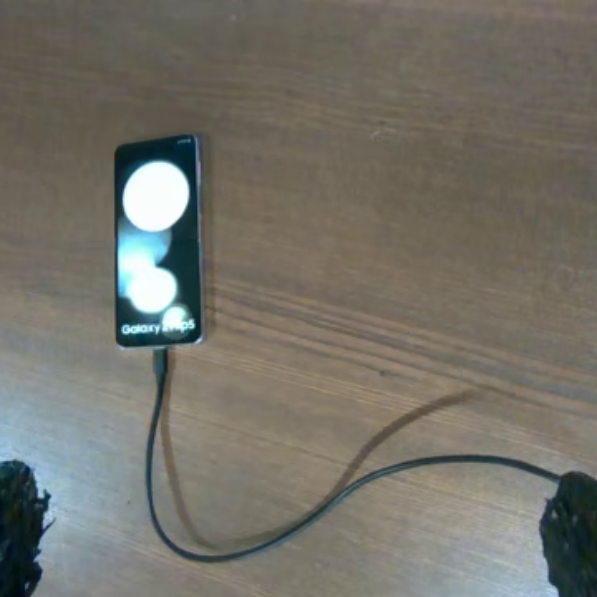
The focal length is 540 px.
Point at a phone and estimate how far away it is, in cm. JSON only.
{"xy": [158, 165], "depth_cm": 42.5}
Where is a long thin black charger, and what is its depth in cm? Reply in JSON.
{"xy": [478, 458], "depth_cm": 35.3}
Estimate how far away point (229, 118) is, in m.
0.43
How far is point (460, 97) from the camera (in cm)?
39.4
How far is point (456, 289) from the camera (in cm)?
37.2
